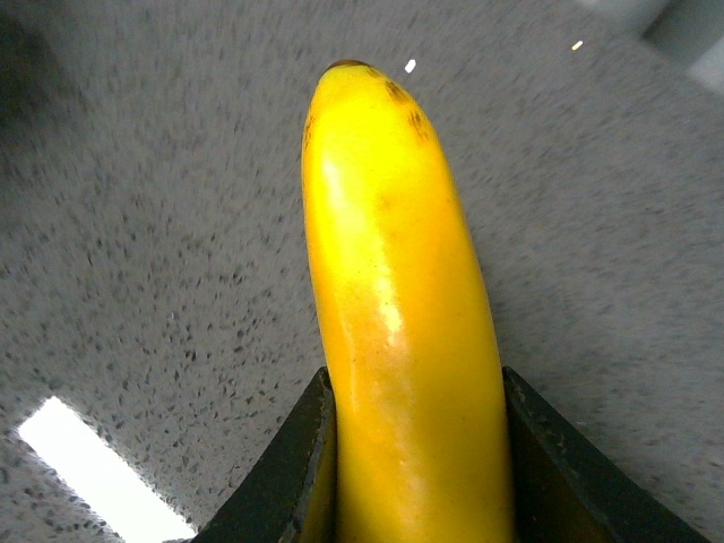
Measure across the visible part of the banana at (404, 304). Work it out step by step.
Actual size ≈ 3.2 cm
Edges: (316, 314), (486, 295)
Apparent size = √((486 - 316)² + (314 - 295)²) = 171 px
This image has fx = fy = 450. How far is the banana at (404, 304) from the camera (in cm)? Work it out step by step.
Distance from the camera = focal length × actual size / apparent size = 450 × 3.2 / 171 = 8.4 cm
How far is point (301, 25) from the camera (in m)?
0.20
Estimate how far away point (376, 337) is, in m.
0.08
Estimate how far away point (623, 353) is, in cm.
16.0
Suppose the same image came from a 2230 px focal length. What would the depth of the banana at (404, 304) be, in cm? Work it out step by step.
Distance from the camera = focal length × actual size / apparent size = 2230 × 3.2 / 171 = 41.7 cm
